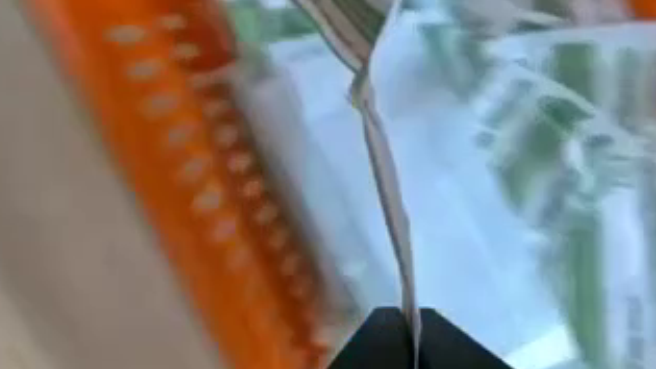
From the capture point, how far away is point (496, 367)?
8.1 cm

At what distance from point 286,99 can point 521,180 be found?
48 millimetres

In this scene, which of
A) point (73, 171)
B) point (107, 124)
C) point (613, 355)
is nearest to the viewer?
point (107, 124)

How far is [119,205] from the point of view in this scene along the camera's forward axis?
0.587 ft

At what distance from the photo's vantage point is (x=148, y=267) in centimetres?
18.3

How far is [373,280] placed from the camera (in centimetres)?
13.4

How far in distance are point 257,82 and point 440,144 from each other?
0.123 feet

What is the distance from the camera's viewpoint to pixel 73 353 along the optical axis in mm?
190

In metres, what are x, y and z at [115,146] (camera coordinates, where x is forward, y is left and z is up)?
(0.116, 0.036, 0.006)

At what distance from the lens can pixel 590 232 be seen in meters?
0.13

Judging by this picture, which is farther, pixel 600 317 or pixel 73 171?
pixel 73 171

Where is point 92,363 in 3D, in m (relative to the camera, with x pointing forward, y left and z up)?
(0.191, 0.067, -0.051)

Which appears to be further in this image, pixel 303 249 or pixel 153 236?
pixel 153 236

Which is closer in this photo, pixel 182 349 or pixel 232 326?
pixel 232 326

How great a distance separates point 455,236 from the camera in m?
0.13

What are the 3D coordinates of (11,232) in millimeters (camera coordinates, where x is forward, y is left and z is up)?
(180, 84, -13)

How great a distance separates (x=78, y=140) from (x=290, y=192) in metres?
0.07

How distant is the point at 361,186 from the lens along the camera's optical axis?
0.430 feet

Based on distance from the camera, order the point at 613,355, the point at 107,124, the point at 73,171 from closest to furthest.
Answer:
the point at 107,124
the point at 613,355
the point at 73,171

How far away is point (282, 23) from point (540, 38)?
0.05 meters

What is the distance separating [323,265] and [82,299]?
0.08 metres

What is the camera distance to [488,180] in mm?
131

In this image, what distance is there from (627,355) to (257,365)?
7.6 cm
